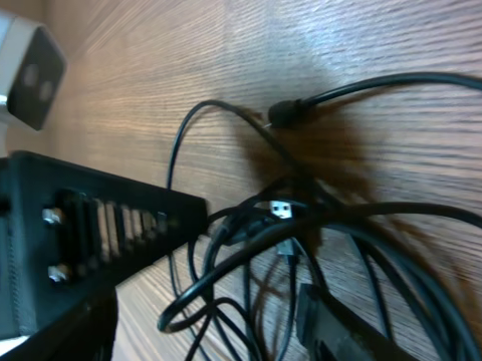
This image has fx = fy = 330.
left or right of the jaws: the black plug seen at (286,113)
right
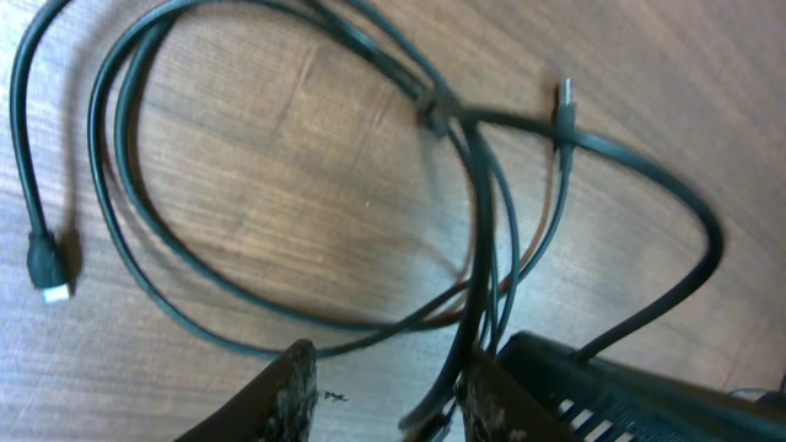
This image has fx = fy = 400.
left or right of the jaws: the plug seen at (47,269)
left
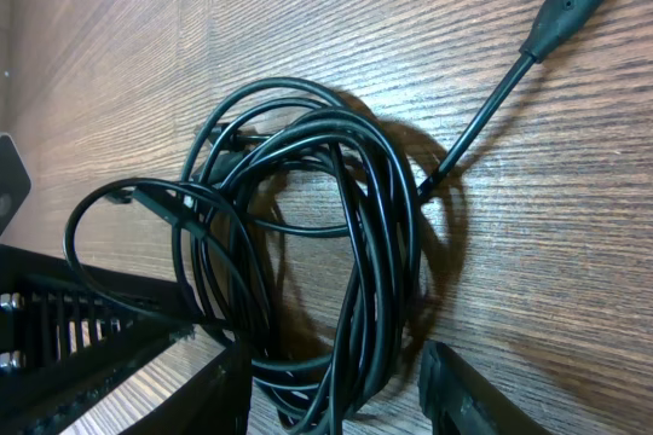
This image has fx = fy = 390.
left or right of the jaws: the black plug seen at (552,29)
right
